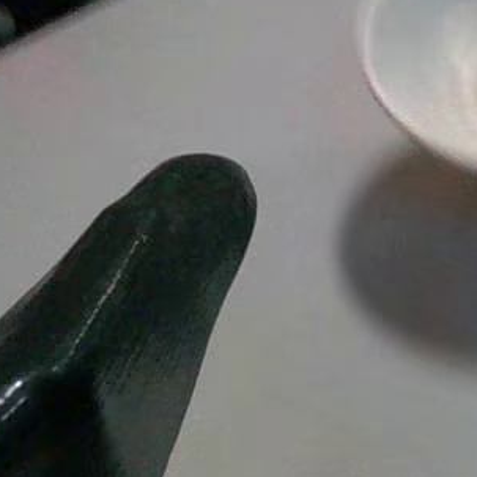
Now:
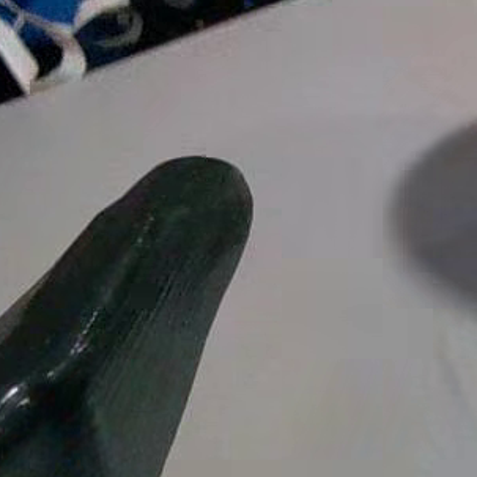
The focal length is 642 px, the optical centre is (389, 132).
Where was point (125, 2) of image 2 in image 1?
out of view
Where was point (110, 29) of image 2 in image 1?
out of view
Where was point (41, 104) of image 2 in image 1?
out of view
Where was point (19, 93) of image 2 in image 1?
out of view
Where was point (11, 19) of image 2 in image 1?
out of view
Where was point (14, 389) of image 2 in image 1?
on the gripper
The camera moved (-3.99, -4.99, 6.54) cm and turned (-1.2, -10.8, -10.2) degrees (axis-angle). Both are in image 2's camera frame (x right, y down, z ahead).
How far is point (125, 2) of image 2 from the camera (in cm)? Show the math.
In image 1: out of view, so can't triangulate
Depth ≈ 70.9 cm
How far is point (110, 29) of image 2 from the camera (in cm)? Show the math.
In image 1: out of view, so can't triangulate
Depth ≈ 70.0 cm
